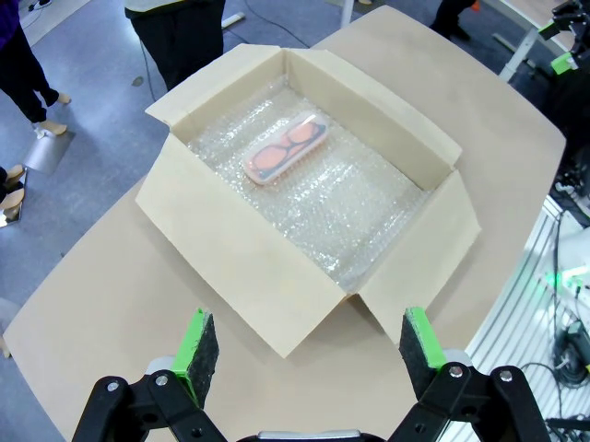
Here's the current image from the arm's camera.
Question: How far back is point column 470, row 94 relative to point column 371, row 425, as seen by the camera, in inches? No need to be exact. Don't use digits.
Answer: Nine inches

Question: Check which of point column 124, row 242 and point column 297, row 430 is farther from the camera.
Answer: Point column 124, row 242

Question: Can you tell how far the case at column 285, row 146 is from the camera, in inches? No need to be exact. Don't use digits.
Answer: Twenty-one inches

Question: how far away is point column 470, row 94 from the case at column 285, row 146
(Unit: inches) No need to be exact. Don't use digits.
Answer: Eighteen inches

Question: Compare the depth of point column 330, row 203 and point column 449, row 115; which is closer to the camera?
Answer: Point column 330, row 203

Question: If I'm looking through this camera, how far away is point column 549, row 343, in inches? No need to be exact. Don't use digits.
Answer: Twenty-four inches

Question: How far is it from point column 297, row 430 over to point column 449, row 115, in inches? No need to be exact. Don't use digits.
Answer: Twenty-five inches

